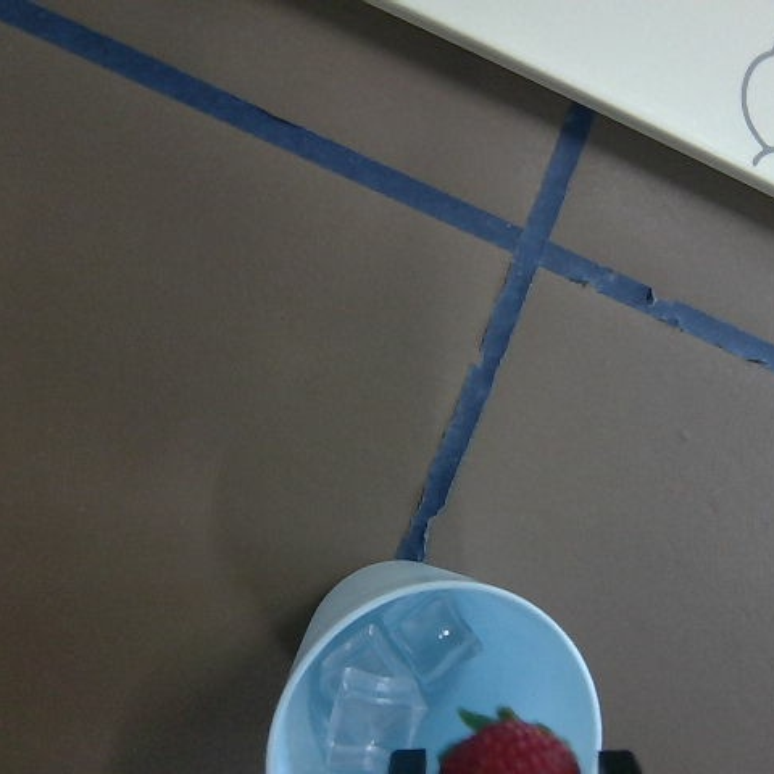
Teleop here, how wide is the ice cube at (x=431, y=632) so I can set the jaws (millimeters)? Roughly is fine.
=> 22
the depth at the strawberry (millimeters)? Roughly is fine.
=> 167
